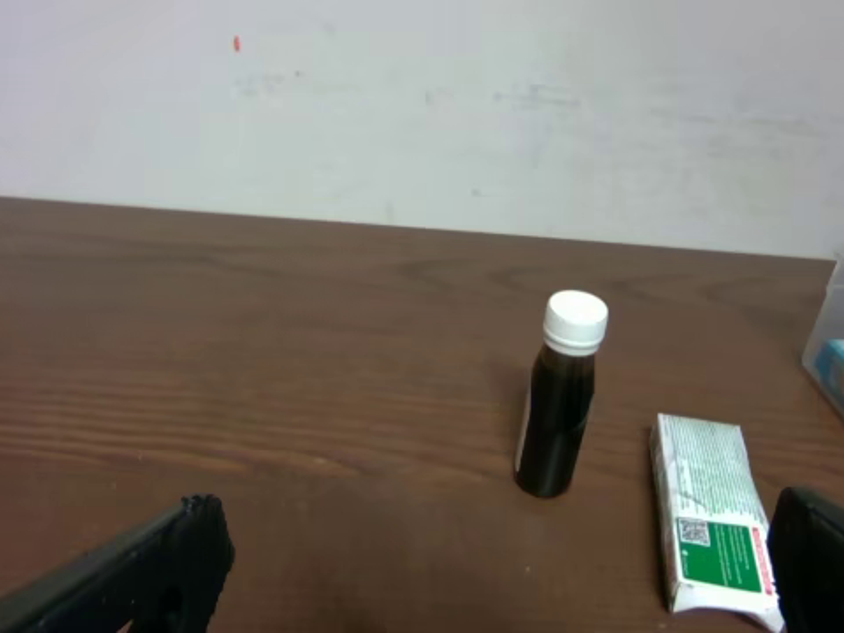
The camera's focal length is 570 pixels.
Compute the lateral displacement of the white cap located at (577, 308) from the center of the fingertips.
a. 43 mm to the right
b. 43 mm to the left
a. 43 mm to the right
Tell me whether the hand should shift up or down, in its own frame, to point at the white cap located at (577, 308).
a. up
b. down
b. down
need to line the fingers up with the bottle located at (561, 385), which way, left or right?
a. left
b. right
b. right
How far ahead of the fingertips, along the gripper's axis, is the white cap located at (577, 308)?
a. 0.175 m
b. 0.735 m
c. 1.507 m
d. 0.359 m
a. 0.175 m
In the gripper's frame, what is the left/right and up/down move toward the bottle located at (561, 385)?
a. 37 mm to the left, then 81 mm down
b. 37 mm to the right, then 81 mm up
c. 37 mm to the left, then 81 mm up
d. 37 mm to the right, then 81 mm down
d. 37 mm to the right, then 81 mm down
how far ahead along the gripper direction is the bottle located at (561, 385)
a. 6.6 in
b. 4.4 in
a. 6.6 in
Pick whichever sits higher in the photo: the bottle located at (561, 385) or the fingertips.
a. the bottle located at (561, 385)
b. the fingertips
a. the bottle located at (561, 385)
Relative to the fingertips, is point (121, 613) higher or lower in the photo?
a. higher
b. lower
b. lower
